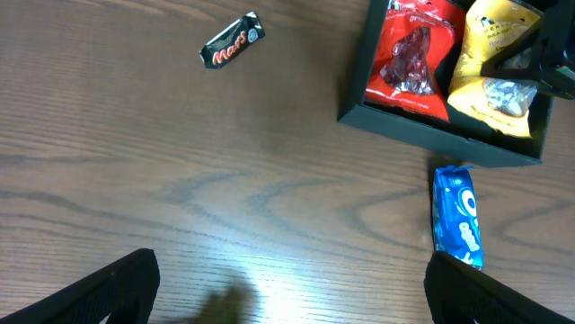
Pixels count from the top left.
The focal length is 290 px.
approach-axis distance from the fingertips to the small sweet near <232, 40> ... 290 mm
approach-axis distance from the fingertips to the yellow sweet packet near <494, 100> ... 224 mm
approach-axis distance from the fingertips to the red snack packet near <418, 40> ... 285 mm
